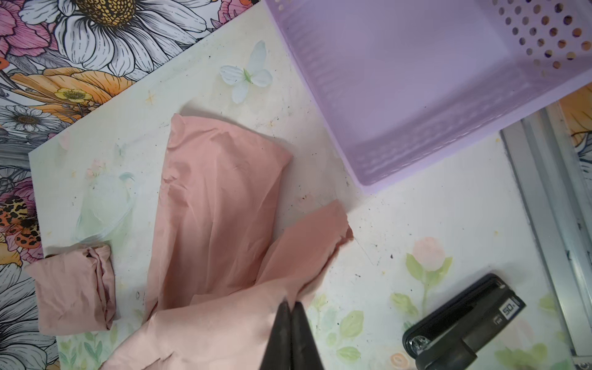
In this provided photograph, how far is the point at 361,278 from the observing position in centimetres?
33.2

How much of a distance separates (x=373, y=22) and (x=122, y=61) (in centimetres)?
50.9

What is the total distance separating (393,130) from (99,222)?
0.70 meters

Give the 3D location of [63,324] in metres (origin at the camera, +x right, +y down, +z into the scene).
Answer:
(-0.589, 0.310, 0.534)

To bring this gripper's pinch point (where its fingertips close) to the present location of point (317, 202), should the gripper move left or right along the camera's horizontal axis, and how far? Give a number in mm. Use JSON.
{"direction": "right", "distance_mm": 47}

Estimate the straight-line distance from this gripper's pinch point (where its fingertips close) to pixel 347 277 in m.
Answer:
0.27

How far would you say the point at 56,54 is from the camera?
39.9 centimetres

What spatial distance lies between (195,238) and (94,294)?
12.19 inches

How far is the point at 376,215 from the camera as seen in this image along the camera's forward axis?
0.33 metres

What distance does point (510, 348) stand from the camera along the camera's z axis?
27.4 cm

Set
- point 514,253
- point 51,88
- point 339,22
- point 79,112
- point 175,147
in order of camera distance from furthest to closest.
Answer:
point 79,112
point 51,88
point 175,147
point 339,22
point 514,253

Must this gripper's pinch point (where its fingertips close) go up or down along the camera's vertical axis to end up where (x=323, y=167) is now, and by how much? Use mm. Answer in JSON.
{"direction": "up", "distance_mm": 95}

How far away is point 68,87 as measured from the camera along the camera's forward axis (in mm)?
476

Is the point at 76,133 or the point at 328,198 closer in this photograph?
the point at 328,198

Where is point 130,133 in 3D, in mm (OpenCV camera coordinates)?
(-384, -140, 496)

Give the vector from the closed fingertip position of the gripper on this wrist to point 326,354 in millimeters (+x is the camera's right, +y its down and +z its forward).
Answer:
(62, 201, 256)

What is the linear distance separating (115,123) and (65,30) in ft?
0.61

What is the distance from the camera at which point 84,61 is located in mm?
428

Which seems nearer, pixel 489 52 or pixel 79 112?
pixel 489 52

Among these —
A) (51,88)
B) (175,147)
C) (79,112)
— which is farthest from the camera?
(79,112)

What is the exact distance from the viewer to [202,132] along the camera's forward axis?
41.4 cm

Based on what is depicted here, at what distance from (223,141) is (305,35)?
0.23 meters

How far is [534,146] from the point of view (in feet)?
0.90

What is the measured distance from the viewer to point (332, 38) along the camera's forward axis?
34.2cm

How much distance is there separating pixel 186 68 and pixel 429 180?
0.50 metres

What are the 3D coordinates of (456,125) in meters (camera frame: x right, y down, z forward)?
(0.233, -0.093, 0.290)

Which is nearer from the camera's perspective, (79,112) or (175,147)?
(175,147)
